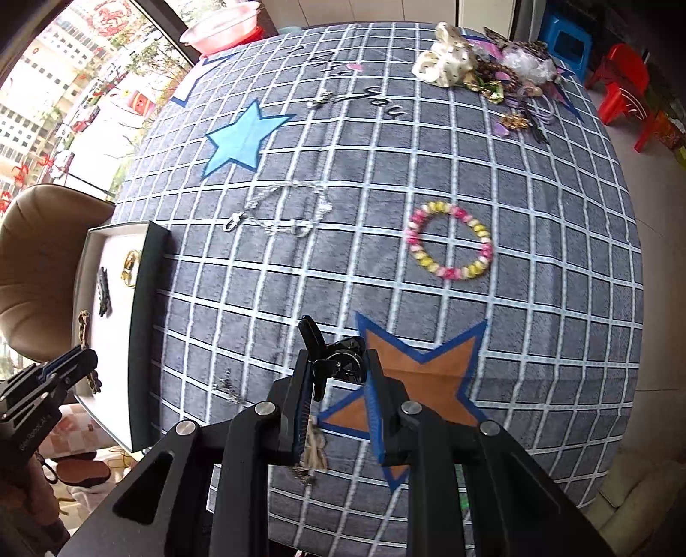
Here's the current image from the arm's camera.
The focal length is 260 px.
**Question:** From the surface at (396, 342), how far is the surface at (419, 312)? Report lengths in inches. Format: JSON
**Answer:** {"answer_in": 1.2}

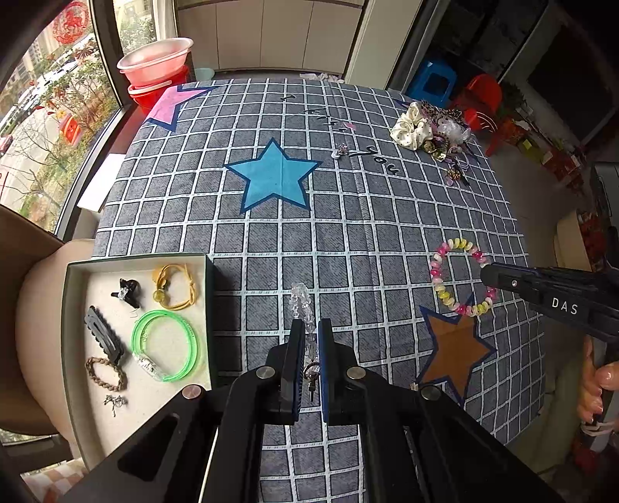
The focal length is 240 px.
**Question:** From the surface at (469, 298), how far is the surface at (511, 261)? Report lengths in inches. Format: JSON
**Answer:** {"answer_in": 6.5}

